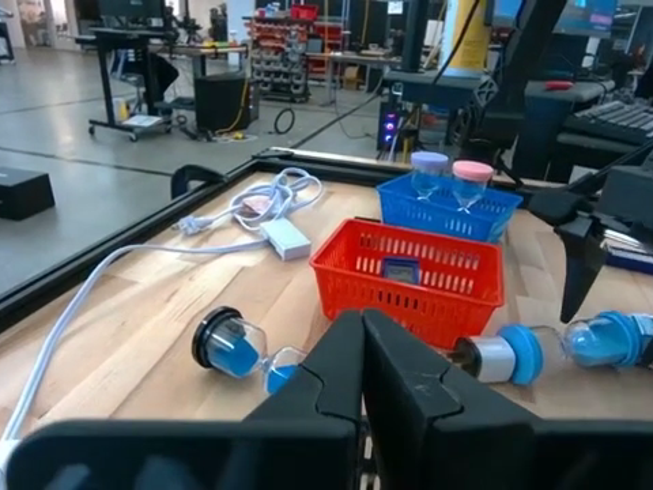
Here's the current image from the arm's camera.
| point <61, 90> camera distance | 17.5 ft |
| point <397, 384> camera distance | 0.2 ft |
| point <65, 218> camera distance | 8.5 ft |
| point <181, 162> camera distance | 12.0 ft |
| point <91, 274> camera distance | 1.3 ft |
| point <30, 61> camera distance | 18.7 ft |
